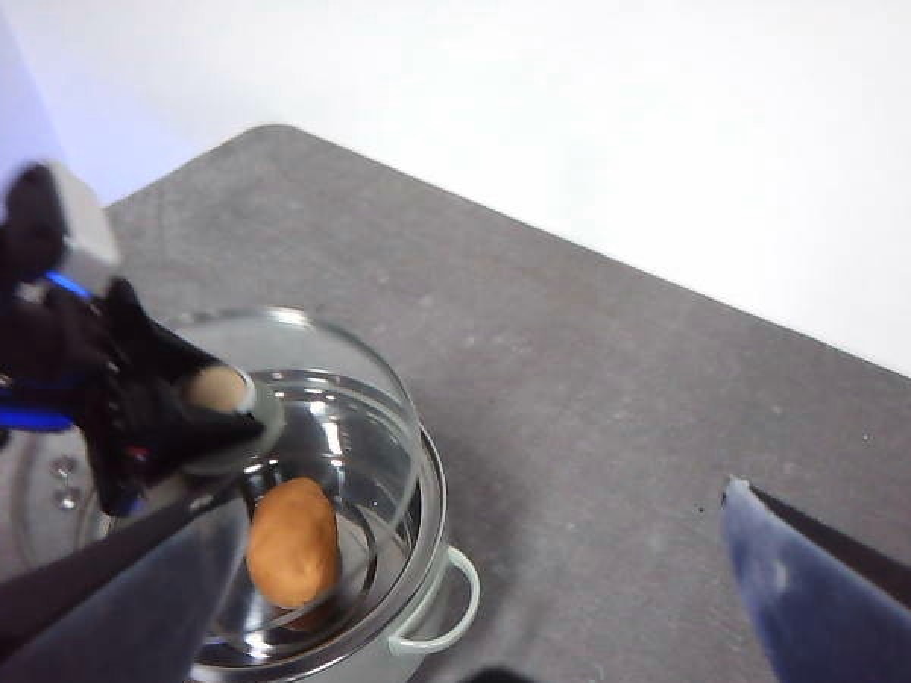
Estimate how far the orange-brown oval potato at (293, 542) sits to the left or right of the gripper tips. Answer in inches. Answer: I'd say 5.2 inches to the left.
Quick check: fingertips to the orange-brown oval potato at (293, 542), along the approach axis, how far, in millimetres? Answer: It's 280 millimetres.
